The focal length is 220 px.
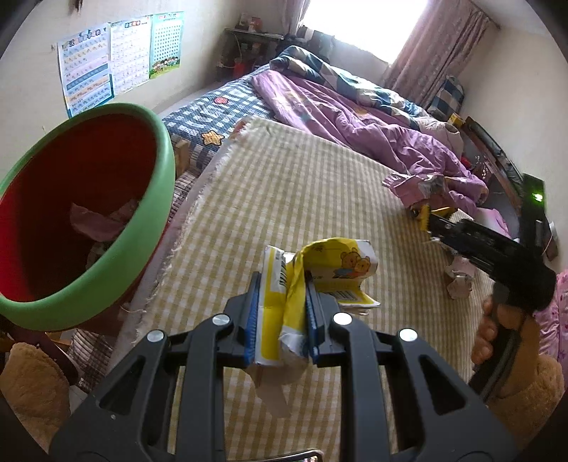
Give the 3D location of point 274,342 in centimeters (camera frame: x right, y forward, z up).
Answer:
(-0.3, 8.1, -5.0)

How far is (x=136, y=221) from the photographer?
114mm

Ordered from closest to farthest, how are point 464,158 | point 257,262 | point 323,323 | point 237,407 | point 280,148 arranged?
point 323,323, point 237,407, point 257,262, point 280,148, point 464,158

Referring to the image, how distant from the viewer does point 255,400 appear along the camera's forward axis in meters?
0.117

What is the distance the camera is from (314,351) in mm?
66

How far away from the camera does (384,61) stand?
187.6cm

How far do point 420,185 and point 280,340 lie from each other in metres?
0.273

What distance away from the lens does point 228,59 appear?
2067mm

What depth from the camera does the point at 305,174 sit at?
265mm

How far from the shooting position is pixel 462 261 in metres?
0.232

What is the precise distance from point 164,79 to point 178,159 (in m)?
1.451

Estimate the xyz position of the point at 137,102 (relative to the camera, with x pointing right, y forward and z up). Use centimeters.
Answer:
(-115.5, 124.5, 95.5)

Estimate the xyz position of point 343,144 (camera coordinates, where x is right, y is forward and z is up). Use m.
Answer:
(0.278, 0.932, 0.361)

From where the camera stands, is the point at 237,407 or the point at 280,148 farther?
the point at 280,148

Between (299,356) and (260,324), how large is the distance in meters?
0.022

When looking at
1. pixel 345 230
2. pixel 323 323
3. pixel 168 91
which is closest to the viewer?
pixel 323 323

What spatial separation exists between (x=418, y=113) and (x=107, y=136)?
76.56 inches

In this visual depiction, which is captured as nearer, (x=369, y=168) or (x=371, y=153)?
(x=369, y=168)

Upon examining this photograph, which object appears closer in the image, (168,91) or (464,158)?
(464,158)

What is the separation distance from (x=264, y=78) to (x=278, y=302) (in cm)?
146.6

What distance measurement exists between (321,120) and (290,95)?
0.282 metres

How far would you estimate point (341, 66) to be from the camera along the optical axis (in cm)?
210.6

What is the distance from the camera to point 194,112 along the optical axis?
0.837 metres
